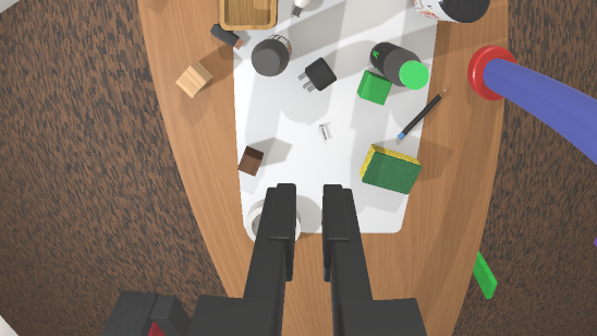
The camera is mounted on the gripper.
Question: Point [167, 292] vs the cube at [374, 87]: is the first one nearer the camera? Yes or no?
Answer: No

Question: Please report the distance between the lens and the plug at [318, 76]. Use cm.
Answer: Roughly 41 centimeters

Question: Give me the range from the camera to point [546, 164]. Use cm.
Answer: Roughly 141 centimeters

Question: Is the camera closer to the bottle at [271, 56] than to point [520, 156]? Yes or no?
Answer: Yes

